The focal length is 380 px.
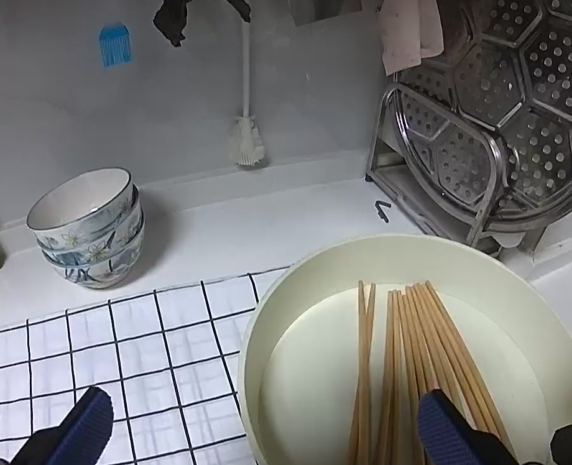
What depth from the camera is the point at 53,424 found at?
0.253 m

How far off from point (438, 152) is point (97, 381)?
0.447 m

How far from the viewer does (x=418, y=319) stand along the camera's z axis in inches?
13.29

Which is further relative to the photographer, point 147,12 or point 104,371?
point 147,12

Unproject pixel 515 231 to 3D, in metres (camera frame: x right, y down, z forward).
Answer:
(0.240, -0.009, 0.347)

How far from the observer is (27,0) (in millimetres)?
270

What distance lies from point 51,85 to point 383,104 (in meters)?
0.416

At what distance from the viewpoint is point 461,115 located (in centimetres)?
39.3

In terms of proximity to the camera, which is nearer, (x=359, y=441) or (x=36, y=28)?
(x=359, y=441)

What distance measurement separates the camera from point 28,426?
0.247 metres

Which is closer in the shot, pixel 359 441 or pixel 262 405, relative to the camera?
pixel 359 441

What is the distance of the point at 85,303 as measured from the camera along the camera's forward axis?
36.3cm

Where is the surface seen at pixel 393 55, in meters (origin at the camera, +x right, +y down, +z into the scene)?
(0.120, -0.200, 0.381)

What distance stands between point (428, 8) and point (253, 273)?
0.349 meters

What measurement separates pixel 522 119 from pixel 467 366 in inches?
9.77

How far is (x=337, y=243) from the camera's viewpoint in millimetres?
329

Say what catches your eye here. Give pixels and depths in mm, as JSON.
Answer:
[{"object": "cloth", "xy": [92, 365], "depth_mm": 302}, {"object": "steel steamer plate", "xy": [515, 85], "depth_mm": 319}]

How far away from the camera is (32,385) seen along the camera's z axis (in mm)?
277
